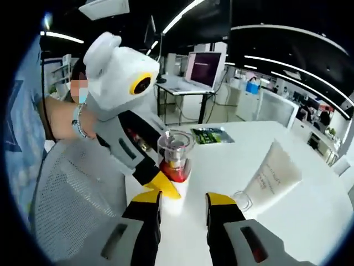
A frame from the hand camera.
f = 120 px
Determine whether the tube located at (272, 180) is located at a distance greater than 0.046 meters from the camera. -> yes
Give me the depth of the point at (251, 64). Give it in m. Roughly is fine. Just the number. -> 3.69
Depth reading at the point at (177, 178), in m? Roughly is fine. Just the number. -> 0.13
